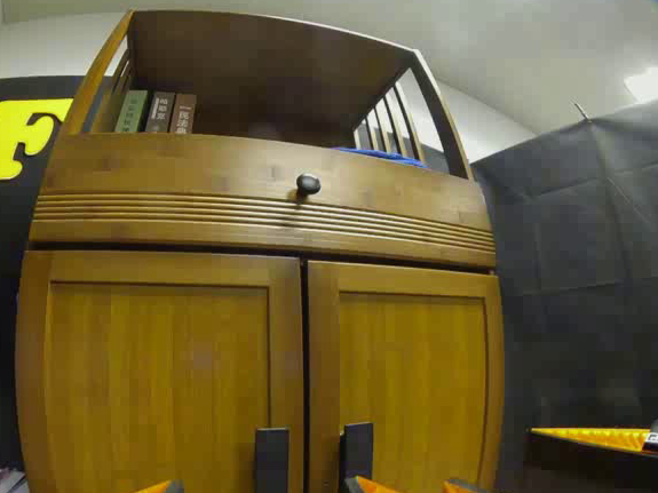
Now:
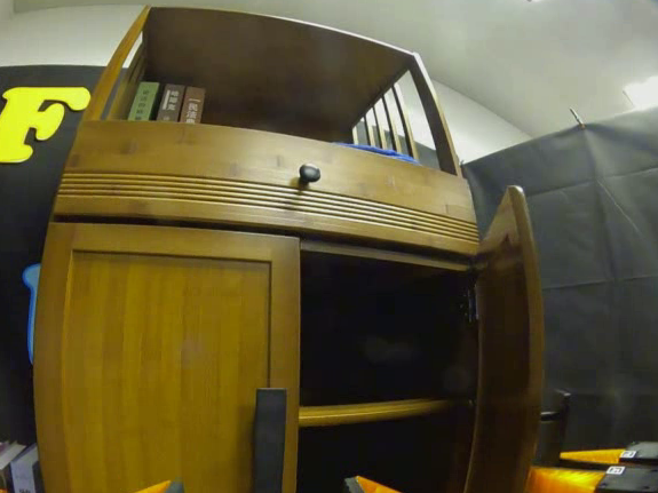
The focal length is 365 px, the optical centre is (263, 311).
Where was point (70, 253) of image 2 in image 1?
[47, 284]
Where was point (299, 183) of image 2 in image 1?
[297, 196]
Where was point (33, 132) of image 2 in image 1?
[22, 147]
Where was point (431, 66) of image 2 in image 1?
[434, 64]
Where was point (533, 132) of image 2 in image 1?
[539, 128]
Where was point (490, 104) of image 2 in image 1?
[493, 102]
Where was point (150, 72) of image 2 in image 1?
[139, 80]
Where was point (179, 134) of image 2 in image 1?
[164, 147]
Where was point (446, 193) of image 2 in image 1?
[457, 199]
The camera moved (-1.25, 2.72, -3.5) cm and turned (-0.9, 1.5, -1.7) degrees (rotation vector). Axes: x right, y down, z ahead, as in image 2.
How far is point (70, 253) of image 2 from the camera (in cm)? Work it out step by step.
Same point in image 1: (47, 284)
Lens distortion: too large to triangulate
Depth ≈ 33.7 cm
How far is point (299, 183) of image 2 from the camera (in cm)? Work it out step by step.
Same point in image 1: (297, 196)
Lens distortion: too large to triangulate
Depth ≈ 41.6 cm
